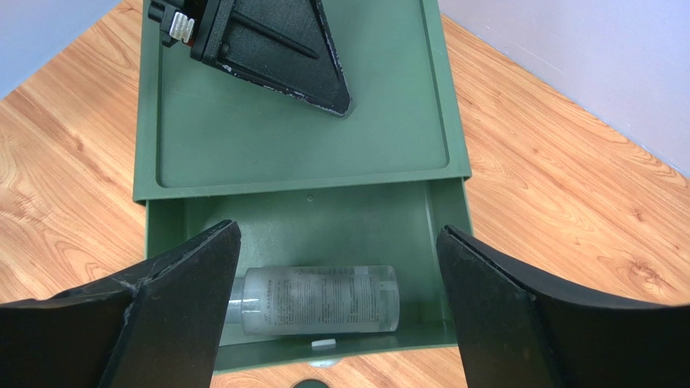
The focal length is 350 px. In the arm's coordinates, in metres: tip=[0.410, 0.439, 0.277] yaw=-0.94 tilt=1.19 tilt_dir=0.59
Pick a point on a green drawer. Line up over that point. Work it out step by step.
Green drawer: at (372, 224)
Where the gripper would land: (328, 261)
Gap right in the picture ≈ 0.033 m
Gap up in the picture ≈ 0.027 m
Picture right, in the arm's axes = (cos(yaw), sin(yaw)) = (cos(-0.94), sin(-0.94)) = (0.590, -0.808)
Picture up, in the arm's axes = (-sin(yaw), cos(yaw)) = (0.808, 0.590)
Move = gap right × picture right + gap up × picture up = 0.033 × (0.590, -0.808) + 0.027 × (0.808, 0.590) = (0.041, -0.011) m
New position = tip + move = (0.410, 0.439) + (0.041, -0.011) = (0.451, 0.428) m
Length of the move = √(0.041² + (-0.011)²) = 0.042 m
Lined up to begin with (within 0.02 m)? 0.042 ≥ 0.02, so no
